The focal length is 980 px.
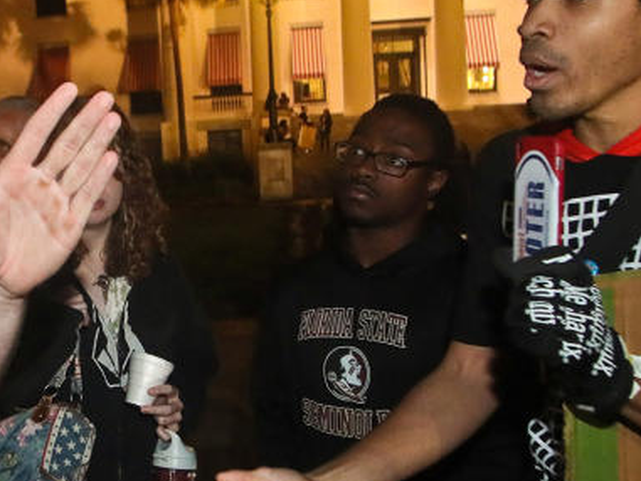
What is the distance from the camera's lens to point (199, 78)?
3663 centimetres

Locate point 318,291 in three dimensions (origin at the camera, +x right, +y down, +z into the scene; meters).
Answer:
(-0.01, 0.17, 3.30)

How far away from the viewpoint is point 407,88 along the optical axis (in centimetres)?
3876

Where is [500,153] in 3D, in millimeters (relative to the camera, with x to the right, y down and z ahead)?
(450, -221, 2654)

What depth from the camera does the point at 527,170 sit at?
2.31 meters

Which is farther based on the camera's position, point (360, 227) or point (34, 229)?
point (360, 227)

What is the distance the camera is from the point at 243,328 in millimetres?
9447

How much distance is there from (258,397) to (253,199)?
66.5ft

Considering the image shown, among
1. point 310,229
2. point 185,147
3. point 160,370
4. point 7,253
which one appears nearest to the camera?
point 7,253

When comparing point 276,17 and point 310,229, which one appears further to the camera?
point 276,17

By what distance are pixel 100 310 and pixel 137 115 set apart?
1404 inches

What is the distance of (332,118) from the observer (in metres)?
34.3

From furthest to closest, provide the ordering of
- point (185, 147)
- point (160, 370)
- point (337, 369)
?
1. point (185, 147)
2. point (337, 369)
3. point (160, 370)

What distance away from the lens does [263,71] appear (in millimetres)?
35739

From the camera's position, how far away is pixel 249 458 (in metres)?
6.26

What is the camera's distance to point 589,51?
7.53 ft

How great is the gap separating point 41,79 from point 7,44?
7.90ft

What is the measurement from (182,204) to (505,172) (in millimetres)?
20597

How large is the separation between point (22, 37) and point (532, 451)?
3910cm

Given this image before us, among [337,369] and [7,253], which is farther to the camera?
[337,369]

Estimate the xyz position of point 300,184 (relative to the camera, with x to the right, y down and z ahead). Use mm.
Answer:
(-568, -1430, 25388)

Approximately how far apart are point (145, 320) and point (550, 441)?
1.29 metres

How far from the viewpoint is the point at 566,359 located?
189 centimetres
